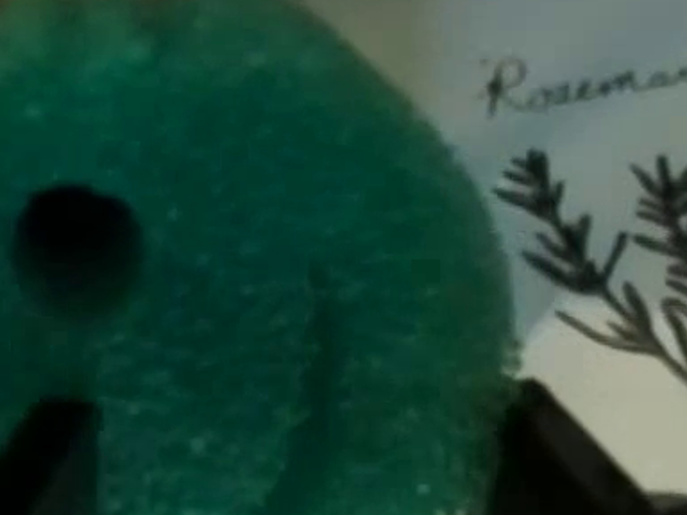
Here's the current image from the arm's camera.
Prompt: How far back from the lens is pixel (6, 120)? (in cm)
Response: Its depth is about 14.4 centimeters.

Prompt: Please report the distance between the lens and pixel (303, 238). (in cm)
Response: 15.3 centimeters from the camera.

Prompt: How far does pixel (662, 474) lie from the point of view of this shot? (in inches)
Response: It's roughly 7.7 inches from the lens.

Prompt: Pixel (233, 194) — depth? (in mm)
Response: Depth: 150 millimeters.

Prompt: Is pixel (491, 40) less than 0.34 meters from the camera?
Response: yes

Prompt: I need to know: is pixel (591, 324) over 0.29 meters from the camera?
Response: no

